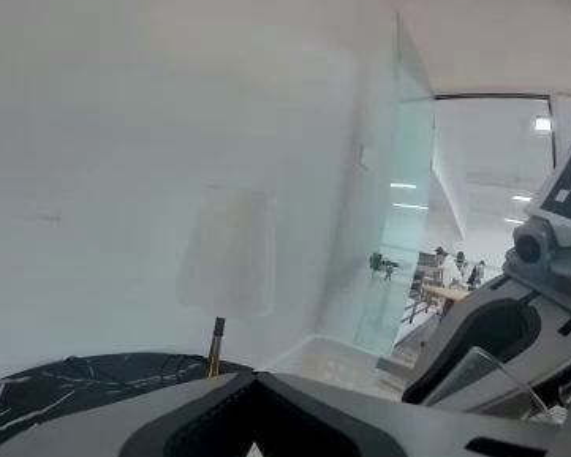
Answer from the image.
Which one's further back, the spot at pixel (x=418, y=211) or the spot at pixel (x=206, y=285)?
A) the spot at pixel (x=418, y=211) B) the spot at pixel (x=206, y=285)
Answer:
A
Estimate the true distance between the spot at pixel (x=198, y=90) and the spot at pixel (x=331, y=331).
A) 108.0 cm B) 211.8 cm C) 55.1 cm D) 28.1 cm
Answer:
A
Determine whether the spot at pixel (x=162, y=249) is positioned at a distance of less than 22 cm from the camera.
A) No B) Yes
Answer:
A
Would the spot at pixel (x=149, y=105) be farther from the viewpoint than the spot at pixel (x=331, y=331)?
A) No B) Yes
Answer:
A
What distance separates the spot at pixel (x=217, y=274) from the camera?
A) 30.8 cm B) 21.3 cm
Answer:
A
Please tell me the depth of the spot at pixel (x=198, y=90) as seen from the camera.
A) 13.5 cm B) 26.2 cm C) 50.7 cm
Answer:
C
